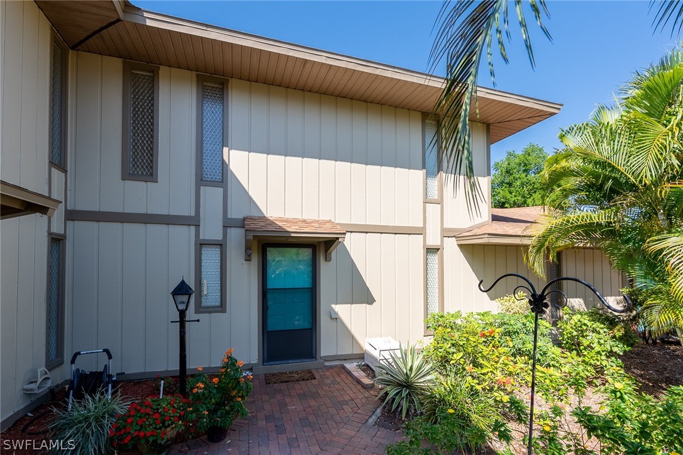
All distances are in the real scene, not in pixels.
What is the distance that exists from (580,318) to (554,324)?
2.17 m

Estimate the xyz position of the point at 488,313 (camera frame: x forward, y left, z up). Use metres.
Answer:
(6.55, -2.76, -1.61)

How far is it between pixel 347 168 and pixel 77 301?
4.78 m

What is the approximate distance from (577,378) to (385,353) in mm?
2639

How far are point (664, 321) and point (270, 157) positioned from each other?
6.35m

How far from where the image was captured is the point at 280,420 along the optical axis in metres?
4.25

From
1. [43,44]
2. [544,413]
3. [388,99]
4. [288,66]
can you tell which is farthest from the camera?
[388,99]

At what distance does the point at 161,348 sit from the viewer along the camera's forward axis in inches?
212

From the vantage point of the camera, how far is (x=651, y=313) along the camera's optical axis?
494 cm

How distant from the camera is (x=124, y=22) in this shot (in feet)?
15.1

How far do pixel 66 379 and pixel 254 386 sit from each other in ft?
8.48

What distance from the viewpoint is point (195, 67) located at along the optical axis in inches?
221

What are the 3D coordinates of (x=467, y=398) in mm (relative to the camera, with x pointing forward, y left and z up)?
(4023, -1455, -1974)

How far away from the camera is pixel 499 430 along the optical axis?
289 centimetres

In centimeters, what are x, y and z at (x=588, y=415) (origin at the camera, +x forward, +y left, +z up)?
(254, -180, -137)

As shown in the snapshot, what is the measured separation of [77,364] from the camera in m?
5.03

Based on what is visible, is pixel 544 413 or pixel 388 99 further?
pixel 388 99

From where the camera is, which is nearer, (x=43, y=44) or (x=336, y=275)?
(x=43, y=44)

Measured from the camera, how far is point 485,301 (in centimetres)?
752

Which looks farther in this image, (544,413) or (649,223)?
(649,223)

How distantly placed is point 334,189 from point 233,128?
207 centimetres

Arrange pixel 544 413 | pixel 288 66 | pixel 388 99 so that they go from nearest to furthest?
pixel 544 413
pixel 288 66
pixel 388 99

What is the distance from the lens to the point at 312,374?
587 cm
